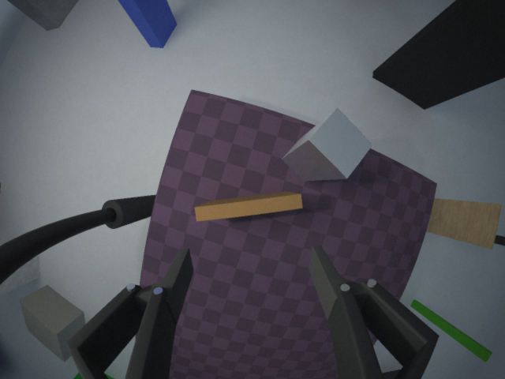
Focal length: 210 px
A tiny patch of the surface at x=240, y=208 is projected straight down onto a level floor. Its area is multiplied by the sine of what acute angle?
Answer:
90°
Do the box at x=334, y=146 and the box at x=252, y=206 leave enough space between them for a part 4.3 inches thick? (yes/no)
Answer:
no
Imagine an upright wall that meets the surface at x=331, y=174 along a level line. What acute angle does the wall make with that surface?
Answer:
0°
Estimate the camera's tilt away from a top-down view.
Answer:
2°
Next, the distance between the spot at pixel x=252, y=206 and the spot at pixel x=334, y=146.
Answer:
7.5 inches
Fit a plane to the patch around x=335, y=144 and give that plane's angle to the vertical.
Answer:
90°
